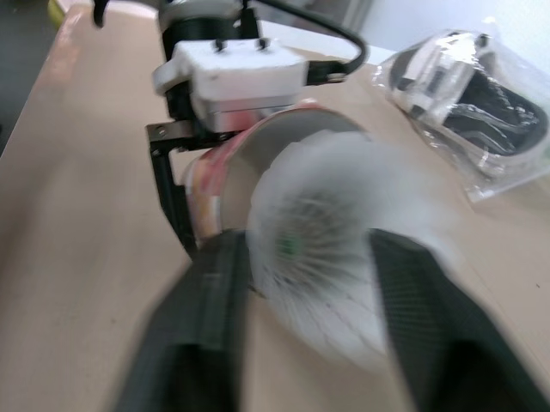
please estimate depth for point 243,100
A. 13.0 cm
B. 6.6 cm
A.
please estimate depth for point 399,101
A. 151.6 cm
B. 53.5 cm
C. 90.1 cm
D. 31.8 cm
B.
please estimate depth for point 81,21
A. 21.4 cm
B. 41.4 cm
B.
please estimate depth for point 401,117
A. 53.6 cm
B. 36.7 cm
A.
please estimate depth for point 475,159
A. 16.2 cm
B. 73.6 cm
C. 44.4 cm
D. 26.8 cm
C.
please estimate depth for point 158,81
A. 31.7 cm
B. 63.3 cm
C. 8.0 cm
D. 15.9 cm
D.
